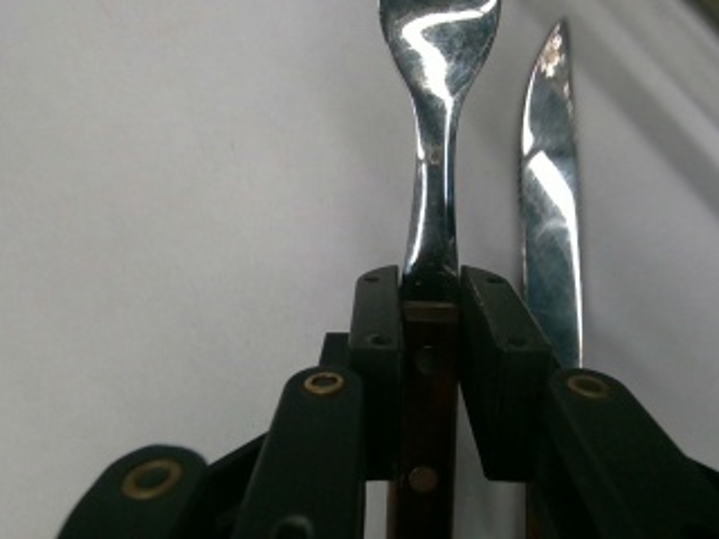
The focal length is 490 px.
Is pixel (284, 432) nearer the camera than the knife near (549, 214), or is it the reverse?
pixel (284, 432)
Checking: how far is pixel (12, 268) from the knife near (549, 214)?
14.4cm
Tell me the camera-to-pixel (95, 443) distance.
13.2cm
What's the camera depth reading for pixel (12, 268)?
13.7cm
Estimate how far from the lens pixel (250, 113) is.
13.1cm
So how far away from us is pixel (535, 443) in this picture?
7.4cm
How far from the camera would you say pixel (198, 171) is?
13.2cm
